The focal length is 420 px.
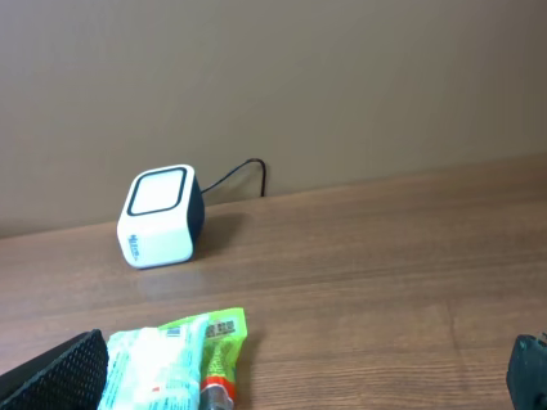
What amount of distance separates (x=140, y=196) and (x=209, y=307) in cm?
19.9

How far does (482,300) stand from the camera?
13.56 inches

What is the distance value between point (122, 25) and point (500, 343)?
57.1 cm

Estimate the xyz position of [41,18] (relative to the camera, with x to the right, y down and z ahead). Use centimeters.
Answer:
(-30.8, -25.0, 57.8)

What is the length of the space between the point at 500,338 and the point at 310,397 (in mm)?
150

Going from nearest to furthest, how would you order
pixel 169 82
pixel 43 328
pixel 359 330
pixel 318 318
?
pixel 359 330, pixel 318 318, pixel 43 328, pixel 169 82

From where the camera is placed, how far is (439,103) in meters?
0.55

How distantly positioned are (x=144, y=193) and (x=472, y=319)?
0.41 meters

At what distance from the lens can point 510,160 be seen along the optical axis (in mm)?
568

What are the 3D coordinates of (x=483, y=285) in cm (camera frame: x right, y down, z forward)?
(18.9, 7.3, 36.0)

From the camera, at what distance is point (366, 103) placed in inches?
22.37

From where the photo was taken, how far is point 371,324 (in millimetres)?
353

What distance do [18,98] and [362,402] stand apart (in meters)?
0.63

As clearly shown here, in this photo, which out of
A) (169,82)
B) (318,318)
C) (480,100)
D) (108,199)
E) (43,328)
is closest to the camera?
(318,318)

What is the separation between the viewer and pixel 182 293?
0.47 meters

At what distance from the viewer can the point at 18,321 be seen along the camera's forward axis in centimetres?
49.4

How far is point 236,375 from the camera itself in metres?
0.34

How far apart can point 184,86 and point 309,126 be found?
7.22 inches

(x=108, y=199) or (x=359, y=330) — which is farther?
(x=108, y=199)

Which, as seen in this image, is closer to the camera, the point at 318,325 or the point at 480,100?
the point at 318,325

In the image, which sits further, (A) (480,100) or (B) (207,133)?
(B) (207,133)

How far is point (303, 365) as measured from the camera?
0.33m

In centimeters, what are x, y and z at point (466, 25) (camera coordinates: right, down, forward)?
(24.5, -22.8, 50.5)
